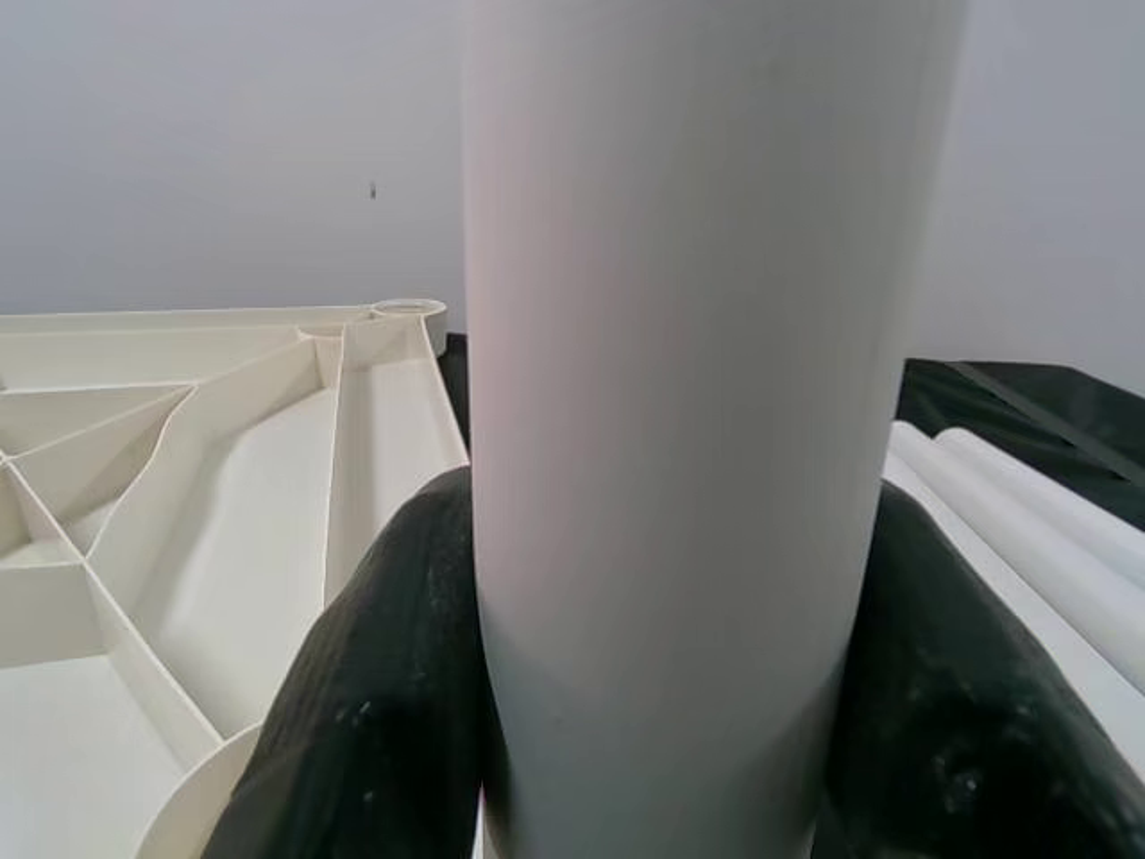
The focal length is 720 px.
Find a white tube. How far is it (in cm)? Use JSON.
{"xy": [698, 174], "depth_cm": 5.0}
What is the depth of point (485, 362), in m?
0.059
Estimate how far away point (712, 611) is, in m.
0.055
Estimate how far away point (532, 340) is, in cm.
5.5
